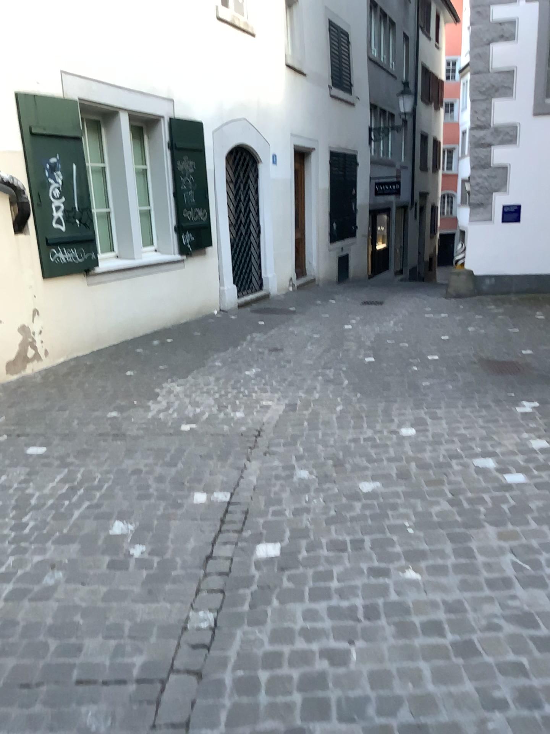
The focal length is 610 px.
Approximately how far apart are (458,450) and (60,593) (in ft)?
7.18

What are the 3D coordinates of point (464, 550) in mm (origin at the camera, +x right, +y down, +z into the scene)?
(758, 763, 2424)

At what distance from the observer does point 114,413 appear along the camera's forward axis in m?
4.45

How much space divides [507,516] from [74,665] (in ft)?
6.00

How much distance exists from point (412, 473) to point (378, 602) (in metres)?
1.12

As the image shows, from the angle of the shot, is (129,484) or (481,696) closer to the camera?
(481,696)

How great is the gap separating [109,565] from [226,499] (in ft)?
2.44

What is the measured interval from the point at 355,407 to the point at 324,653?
255cm

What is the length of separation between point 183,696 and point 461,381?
3.54 metres

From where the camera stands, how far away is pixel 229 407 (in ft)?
15.0

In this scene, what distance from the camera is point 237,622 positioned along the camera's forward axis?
2131mm

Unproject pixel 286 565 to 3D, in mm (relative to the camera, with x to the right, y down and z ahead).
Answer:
(51, 834, 2467)

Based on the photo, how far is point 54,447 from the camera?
3.82 m

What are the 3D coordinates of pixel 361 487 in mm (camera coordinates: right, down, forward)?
(442, 651, 3084)

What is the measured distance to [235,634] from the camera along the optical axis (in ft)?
6.80

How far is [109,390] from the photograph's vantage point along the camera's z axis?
4996mm

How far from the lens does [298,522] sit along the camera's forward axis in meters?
2.81

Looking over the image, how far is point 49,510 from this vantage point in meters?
3.00

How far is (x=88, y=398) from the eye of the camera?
15.7ft
